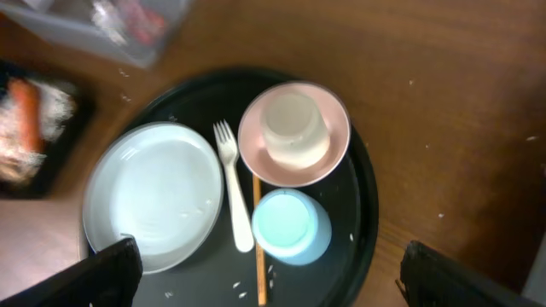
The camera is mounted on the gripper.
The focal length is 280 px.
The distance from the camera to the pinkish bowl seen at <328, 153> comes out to 29 centimeters.
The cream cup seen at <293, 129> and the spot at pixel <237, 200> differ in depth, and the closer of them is the cream cup seen at <293, 129>.
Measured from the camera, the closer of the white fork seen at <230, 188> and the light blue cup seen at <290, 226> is the light blue cup.
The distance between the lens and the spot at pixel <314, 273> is 30 centimeters.
